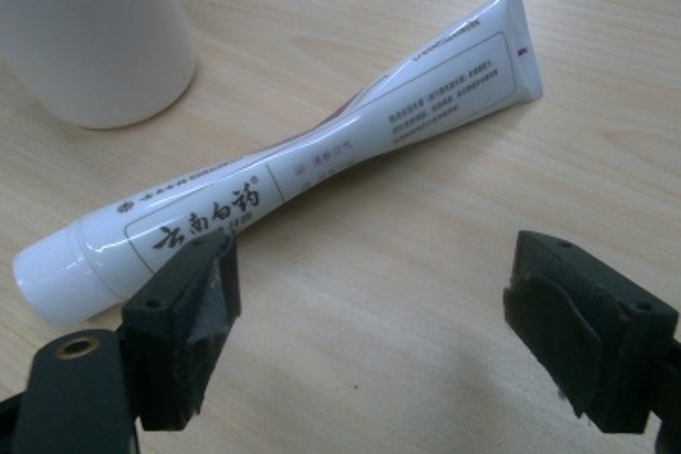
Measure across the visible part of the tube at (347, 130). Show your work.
True size ≈ 19.5 cm
Edge pixels: (21, 291), (530, 41)
Apparent size = √((530 - 21)² + (291 - 41)²) = 567 px
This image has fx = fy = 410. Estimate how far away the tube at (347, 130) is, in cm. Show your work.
Depth = focal length · true size / apparent size = 410 · 19.5 / 567 = 14.1 cm
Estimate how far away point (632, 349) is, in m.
0.063
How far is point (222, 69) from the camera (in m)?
0.196
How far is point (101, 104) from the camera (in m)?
0.164
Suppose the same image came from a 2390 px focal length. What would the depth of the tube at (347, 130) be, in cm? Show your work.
Depth = focal length · true size / apparent size = 2390 · 19.5 / 567 = 82.2 cm
